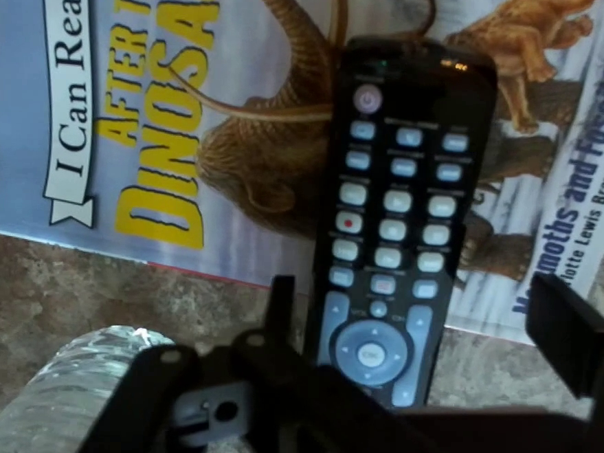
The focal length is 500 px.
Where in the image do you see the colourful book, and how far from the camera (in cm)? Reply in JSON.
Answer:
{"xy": [167, 152], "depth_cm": 18.7}

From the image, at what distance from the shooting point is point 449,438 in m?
0.09

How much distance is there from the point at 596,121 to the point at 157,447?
173 millimetres

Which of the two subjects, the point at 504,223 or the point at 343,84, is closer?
the point at 343,84

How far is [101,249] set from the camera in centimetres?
20.1

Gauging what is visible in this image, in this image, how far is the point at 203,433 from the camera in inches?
4.52

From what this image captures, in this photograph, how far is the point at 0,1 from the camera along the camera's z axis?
177 millimetres

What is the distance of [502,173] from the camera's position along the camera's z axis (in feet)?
0.60

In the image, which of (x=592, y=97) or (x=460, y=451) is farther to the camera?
(x=592, y=97)

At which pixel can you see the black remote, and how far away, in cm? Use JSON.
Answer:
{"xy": [402, 186], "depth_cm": 16.2}

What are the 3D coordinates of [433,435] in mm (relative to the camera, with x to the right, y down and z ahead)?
(23, 37, 88)

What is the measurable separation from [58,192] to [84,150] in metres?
0.02

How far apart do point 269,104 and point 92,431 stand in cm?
12.2

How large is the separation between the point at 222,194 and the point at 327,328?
0.06m

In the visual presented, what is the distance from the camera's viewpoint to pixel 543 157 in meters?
0.18

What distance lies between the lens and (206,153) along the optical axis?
0.19 m

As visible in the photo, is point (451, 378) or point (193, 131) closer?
point (193, 131)

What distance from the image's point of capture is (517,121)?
17.6 centimetres

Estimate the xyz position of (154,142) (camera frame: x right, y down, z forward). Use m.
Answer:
(-0.054, -0.031, 0.187)
